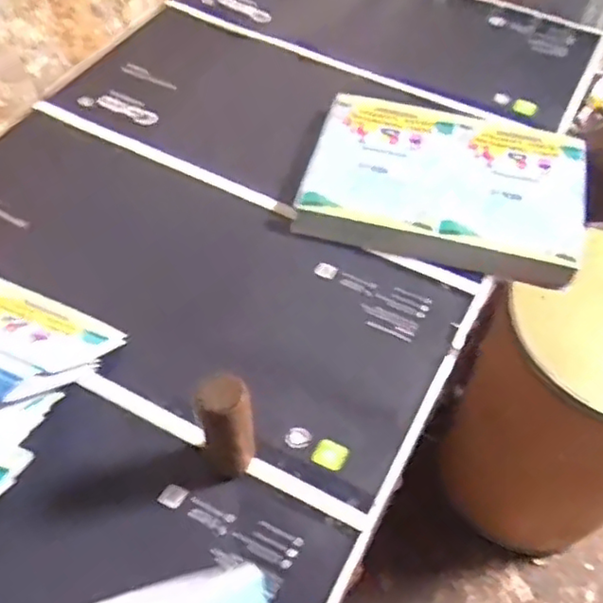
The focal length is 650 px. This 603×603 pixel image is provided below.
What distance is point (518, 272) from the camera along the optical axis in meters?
0.679

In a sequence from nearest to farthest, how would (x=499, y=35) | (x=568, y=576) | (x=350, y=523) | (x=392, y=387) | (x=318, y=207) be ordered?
(x=350, y=523) < (x=392, y=387) < (x=318, y=207) < (x=499, y=35) < (x=568, y=576)

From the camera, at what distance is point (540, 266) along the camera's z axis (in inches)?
26.48

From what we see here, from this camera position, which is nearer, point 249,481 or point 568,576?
point 249,481

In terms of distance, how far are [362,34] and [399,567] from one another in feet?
3.193

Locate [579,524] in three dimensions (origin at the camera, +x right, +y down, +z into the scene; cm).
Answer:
(47.1, 37.8, 106.4)

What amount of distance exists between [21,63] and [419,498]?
100.8cm

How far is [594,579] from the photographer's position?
1224 millimetres

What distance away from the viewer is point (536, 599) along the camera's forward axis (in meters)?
1.209

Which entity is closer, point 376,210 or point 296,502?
point 296,502

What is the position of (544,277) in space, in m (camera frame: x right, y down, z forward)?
(0.257, -0.025, 0.679)

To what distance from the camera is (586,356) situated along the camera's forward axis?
1141 millimetres

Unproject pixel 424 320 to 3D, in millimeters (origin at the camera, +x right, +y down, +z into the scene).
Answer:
(125, 19, 655)

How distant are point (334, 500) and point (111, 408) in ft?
0.718

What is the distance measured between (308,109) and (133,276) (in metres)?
0.312

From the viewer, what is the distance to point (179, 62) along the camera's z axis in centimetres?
88.0

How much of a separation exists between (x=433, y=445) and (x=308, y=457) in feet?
2.831

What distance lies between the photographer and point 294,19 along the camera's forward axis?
1.112 meters

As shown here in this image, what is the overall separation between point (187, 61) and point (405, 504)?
895 millimetres

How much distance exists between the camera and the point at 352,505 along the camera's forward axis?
537mm

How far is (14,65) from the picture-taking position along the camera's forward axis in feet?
2.675

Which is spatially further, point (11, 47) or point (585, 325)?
point (585, 325)

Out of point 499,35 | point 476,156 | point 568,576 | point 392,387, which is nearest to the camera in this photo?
point 392,387
